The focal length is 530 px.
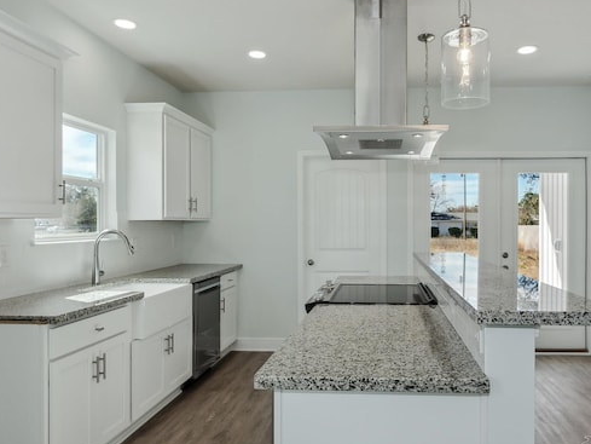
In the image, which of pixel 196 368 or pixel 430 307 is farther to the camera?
pixel 196 368

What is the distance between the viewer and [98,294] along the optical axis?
3.09 meters

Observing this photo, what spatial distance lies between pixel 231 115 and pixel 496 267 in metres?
3.53

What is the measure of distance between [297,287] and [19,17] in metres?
3.55

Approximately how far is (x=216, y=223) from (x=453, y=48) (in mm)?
3648

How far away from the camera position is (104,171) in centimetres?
405

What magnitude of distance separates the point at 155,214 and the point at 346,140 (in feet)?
6.21

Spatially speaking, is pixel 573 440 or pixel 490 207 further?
pixel 490 207

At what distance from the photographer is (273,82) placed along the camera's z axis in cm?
517

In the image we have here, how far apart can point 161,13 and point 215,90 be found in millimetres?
2098

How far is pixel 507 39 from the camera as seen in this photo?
398 cm

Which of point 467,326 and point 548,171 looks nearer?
point 467,326

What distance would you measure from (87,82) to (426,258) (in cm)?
260

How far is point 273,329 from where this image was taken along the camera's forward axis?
554cm

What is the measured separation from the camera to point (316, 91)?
5493mm

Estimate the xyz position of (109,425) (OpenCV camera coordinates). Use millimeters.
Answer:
(-1023, 1116, 2866)

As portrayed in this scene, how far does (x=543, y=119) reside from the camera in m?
5.44

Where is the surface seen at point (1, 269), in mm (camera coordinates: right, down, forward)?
(-1568, 252, 2739)

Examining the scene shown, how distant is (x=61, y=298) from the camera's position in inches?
112

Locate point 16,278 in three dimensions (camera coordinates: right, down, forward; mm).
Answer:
(-1551, 316, 2857)

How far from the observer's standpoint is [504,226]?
217 inches

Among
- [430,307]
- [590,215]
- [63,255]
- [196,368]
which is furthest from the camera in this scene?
[590,215]

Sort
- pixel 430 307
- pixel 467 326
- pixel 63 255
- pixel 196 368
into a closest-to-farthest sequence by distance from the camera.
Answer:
1. pixel 467 326
2. pixel 430 307
3. pixel 63 255
4. pixel 196 368
